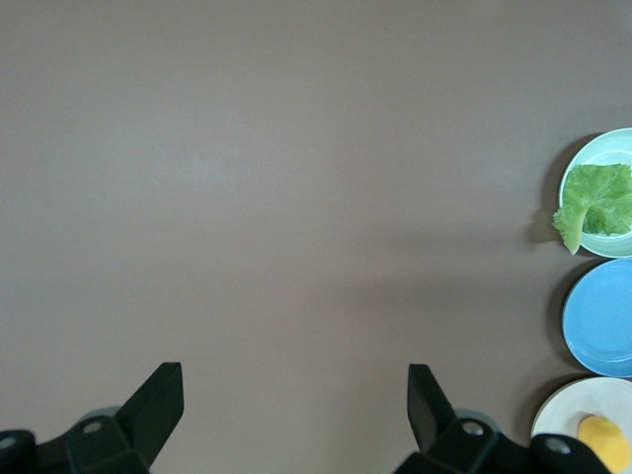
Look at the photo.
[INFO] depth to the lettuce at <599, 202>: 59.2 centimeters
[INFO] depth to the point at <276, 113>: 59.9 centimeters
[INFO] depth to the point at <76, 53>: 59.3 centimeters
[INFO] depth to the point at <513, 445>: 10.6 centimeters
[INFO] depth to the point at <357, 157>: 60.6 centimeters
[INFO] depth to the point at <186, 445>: 66.9 centimeters
